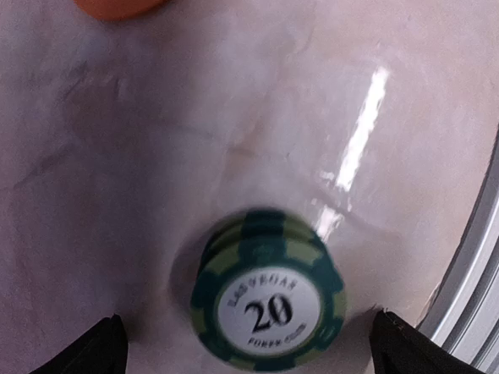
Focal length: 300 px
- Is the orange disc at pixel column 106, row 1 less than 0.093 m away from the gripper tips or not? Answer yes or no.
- No.
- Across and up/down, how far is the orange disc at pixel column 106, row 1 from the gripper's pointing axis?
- Left by 0.047 m, up by 0.108 m.
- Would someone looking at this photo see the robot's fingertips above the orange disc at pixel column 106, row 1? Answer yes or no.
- No.
